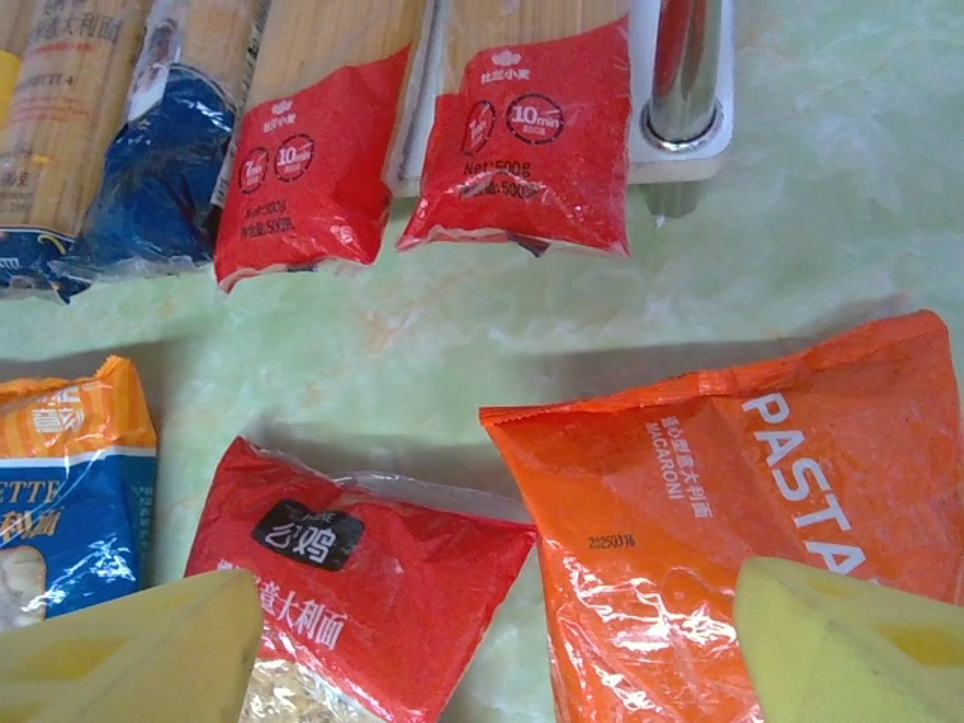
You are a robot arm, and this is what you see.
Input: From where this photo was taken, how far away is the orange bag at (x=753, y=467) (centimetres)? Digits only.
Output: 21.8
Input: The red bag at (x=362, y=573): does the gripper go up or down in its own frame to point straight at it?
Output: down
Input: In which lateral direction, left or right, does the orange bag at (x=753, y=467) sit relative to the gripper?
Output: right
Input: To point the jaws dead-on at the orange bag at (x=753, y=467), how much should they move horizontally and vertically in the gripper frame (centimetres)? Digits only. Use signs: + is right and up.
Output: 9.8, -5.5
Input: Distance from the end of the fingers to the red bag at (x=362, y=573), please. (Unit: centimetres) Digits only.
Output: 15.9
